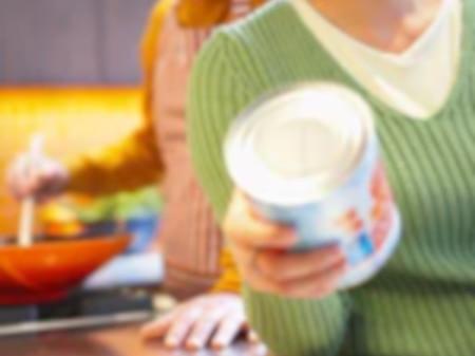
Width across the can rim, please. Roughly 8.0 cm.
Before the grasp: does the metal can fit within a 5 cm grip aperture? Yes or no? No.
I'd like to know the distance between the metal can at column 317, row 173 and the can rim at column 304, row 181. Roughly 0.8 cm.
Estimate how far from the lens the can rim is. Roughly 72.7 cm.
